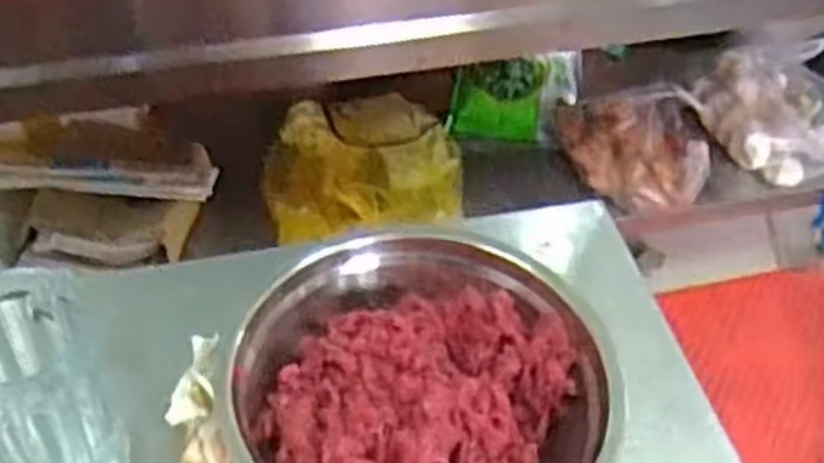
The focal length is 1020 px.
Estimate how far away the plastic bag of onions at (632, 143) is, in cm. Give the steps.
Edge pixels: (559, 148), (711, 148)
Actual size ≈ 23.5 cm
Size in the image = 711 − 559 = 152 px
Distance from the camera = focal length × actual size ÷ size in the image = 1020 × 23.5 ÷ 152 = 157.7 cm
